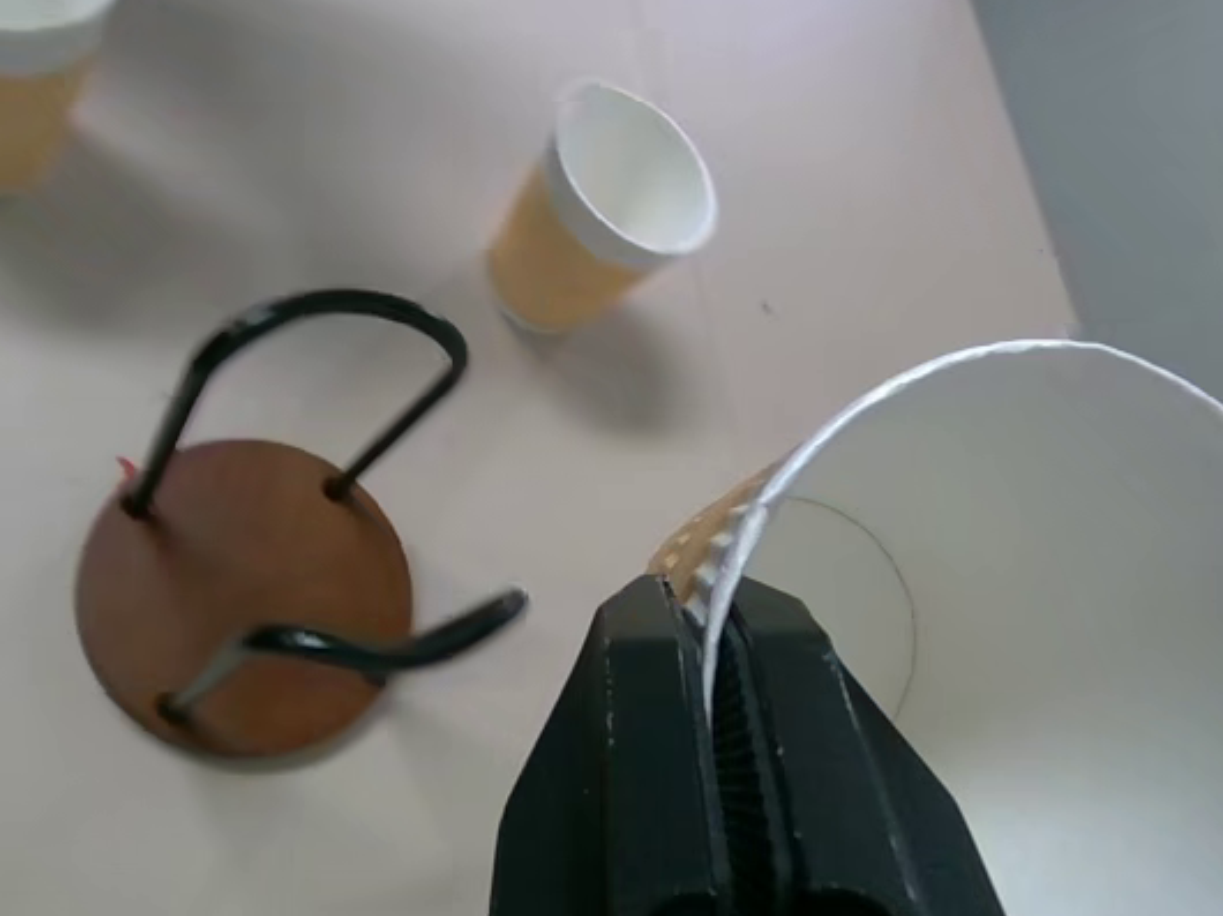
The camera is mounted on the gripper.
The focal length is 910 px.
Q1. Compute the norm of the vector from the cup at (654, 197) to the holder at (243, 582). Tell me briefly.
A1. roughly 22.5 cm

Q2. What does the cup at (654, 197) measure lengthwise? Tell me briefly.
A2. I make the cup at (654, 197) about 9.8 cm.

Q3. Please report the distance between the lens and the holder at (243, 582). Tell me briefly.
A3. 29.6 cm or so.

Q4. I'm curious how wide the cup at (654, 197) is. Tell me briefly.
A4. Looks like 6.3 cm.

